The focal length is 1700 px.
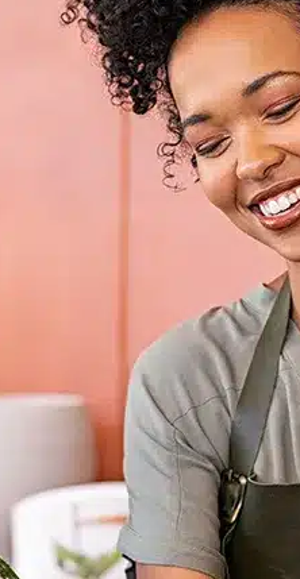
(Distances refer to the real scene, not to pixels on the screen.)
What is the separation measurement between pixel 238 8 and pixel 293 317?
14.6 inches

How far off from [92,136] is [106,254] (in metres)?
0.25

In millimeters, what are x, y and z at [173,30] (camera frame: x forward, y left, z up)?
(1839, -26, 279)

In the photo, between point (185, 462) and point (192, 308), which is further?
point (192, 308)

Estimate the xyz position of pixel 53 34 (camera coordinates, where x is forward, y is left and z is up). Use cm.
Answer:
(367, 21, 55)

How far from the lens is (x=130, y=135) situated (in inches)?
143

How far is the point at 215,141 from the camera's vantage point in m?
1.79

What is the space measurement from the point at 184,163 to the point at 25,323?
0.50 m

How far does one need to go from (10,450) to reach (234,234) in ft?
2.23

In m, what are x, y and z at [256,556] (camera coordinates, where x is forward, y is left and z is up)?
(1.86, -0.12, -0.30)

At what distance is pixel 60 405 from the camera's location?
11.2 feet

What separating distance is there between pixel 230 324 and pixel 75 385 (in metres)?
1.77

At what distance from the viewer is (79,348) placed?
12.1ft

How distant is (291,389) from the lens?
1.89 m

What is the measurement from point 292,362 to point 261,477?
5.6 inches

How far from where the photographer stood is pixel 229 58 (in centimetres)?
176

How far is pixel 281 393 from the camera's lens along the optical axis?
1889mm

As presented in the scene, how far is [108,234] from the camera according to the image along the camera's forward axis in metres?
3.67

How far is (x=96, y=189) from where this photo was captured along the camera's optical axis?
3.66 m

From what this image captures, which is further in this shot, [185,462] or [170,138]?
[170,138]
